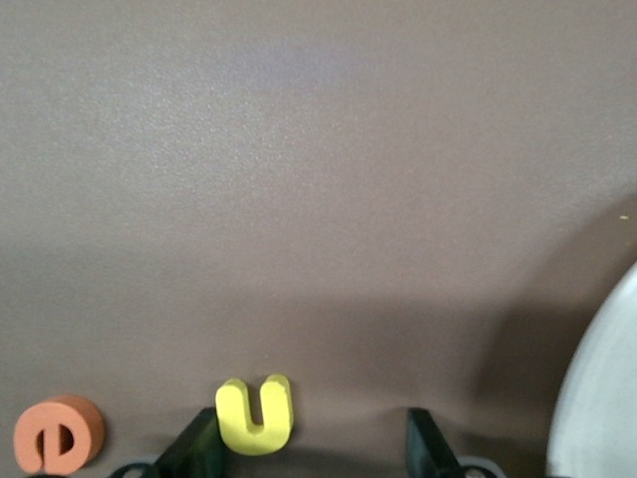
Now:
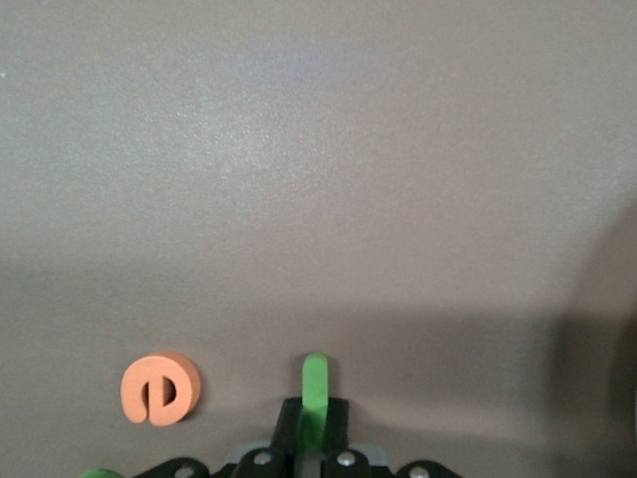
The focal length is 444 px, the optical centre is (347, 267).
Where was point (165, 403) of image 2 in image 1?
[62, 451]
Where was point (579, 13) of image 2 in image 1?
[503, 54]
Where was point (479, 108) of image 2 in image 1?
[398, 150]
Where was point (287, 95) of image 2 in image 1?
[197, 130]
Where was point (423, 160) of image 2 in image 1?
[339, 203]
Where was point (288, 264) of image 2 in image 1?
[197, 308]
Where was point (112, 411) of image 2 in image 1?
[8, 457]
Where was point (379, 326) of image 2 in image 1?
[290, 374]
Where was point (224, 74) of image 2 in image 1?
[131, 106]
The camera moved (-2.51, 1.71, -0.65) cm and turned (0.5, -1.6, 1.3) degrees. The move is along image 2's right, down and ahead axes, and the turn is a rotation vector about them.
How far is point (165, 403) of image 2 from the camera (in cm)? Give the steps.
In image 1: (62, 451)
Lens distortion: small
Corrected for the turn = (62, 451) rotated by (-0.5, 1.6, -1.3) degrees = (82, 459)
Shift in x = 82 − 165 = -83 px
Pixels from centre = 82 − 347 = -265 px
Depth = (focal length × move right − pixels from centre × move ahead) / shift = (444 × (-2.51) − (-265) × (-0.65)) / (-83) = (-1114.44 − 172.25) / (-83) = -1286.69 / (-83) = 15.5 cm
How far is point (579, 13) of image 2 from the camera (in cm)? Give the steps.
In image 1: (503, 54)
Lens distortion: small
Corrected for the turn = (503, 54) rotated by (-0.5, 1.6, -1.3) degrees = (511, 53)
Shift in x = 511 − 579 = -68 px
Pixels from centre = 511 − 347 = 164 px
Depth = (focal length × move right − pixels from centre × move ahead) / shift = (444 × (-2.51) − 164 × (-0.65)) / (-68) = (-1114.44 − (-106.6)) / (-68) = -1007.84 / (-68) = 14.8 cm
